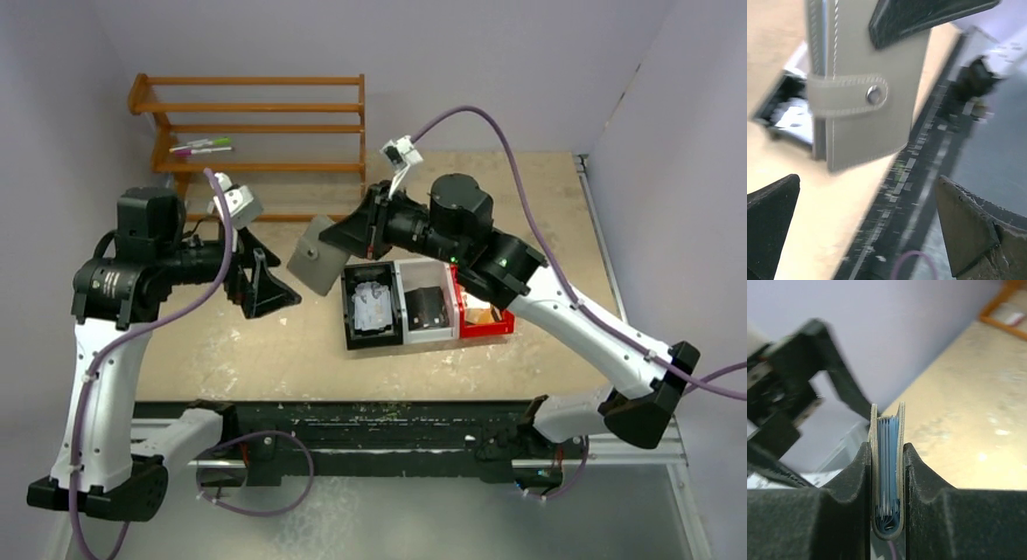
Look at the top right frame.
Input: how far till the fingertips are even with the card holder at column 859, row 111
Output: Approximately 0.02 metres.
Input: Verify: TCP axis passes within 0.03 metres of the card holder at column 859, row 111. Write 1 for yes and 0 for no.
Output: 0
